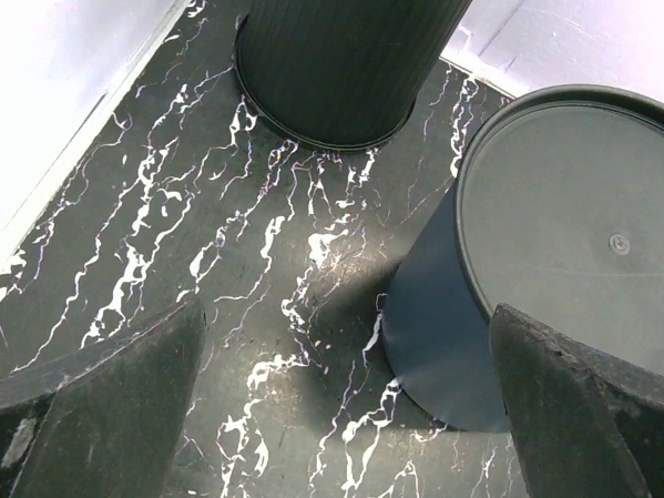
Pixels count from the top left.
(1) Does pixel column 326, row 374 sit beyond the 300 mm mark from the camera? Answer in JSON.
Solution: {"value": true}
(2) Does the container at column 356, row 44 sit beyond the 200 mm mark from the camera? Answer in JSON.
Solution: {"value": true}
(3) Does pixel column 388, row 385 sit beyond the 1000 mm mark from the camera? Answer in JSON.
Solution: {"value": false}
